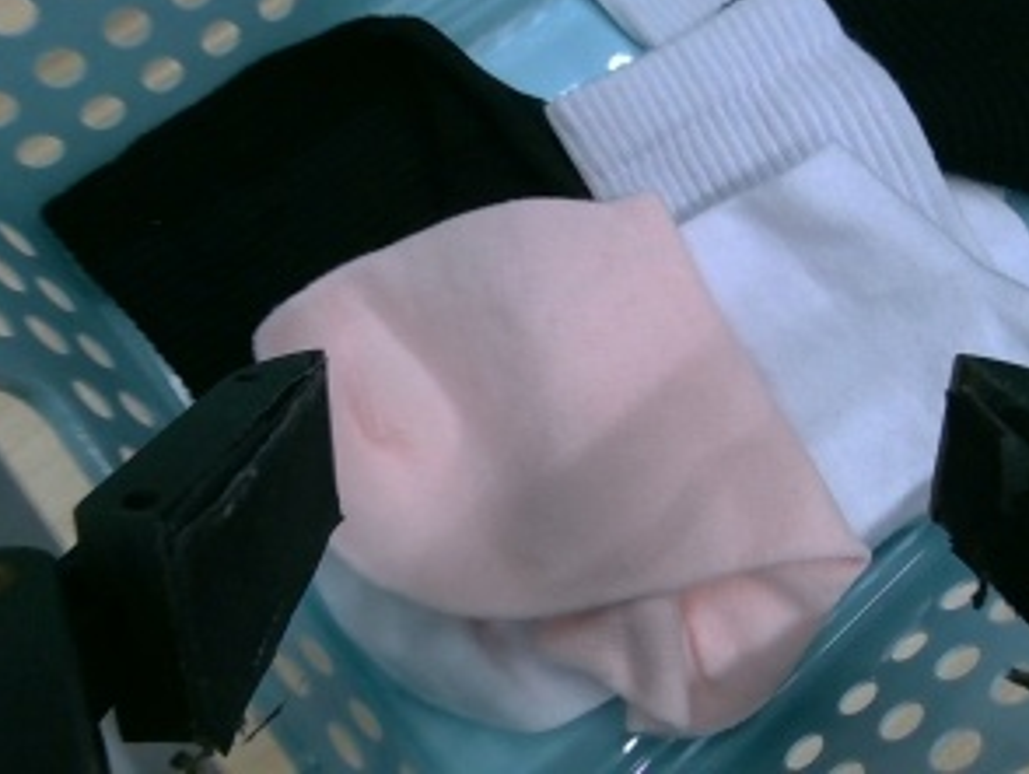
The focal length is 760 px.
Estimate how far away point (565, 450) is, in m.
0.144
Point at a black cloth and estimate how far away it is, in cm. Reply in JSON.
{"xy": [362, 138], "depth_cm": 17.9}
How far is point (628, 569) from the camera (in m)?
0.141
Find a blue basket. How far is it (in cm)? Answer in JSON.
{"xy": [22, 47], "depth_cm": 14.0}
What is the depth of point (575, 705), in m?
0.154
